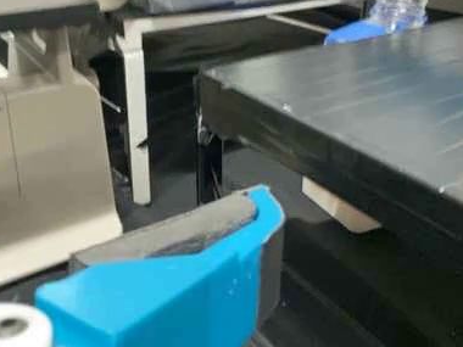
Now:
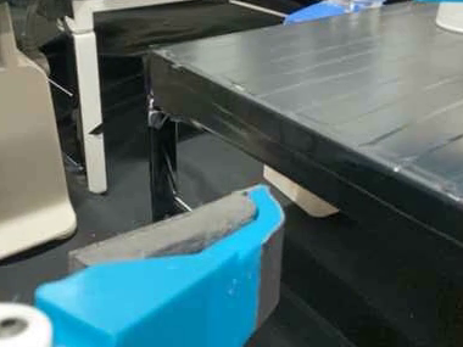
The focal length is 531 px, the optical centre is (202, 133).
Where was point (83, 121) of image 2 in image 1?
[130, 135]
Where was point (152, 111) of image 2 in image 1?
[201, 128]
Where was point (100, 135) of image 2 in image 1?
[146, 149]
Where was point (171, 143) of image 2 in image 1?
[218, 159]
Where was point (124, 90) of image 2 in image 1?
[167, 103]
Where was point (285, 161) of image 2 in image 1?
[330, 178]
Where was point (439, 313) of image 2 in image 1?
out of view
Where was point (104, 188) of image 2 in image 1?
[148, 199]
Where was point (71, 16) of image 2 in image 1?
[121, 36]
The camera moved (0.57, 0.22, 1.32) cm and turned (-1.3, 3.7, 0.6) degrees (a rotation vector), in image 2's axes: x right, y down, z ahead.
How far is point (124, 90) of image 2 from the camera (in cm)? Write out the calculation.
Same point in image 1: (167, 103)
Lens distortion: small
Without the rotation = (167, 103) rotated by (1.3, -3.7, -0.6) degrees = (132, 91)
Shift in x = 132 - 124 = 8 px, too small to triangulate
Estimated depth ≈ 62.0 cm
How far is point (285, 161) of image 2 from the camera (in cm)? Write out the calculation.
Same point in image 1: (330, 178)
Lens distortion: small
Without the rotation = (330, 178) rotated by (1.3, -3.7, -0.6) degrees = (294, 164)
Shift in x = 294 - 285 = 9 px, too small to triangulate
Estimated depth ≈ 20.0 cm
